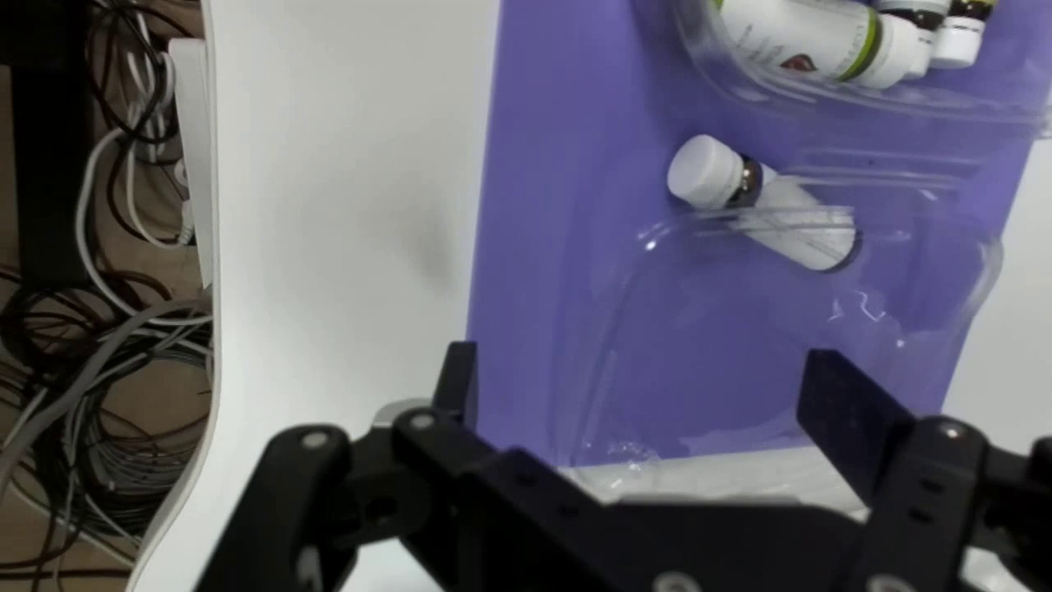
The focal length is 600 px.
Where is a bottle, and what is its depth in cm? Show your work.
Location: (717, 179)
Edges: (749, 236), (778, 183)
Size in pixels = sqrt((778 - 749)**2 + (236 - 183)**2) = 60 px
Actual size ~ 2.1 cm
Distance = focal length * actual size / size in pixels = 600 * 2.1 / 60 = 21.0 cm
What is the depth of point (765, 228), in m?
0.215
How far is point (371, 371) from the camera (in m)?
0.198
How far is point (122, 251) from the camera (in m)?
0.786
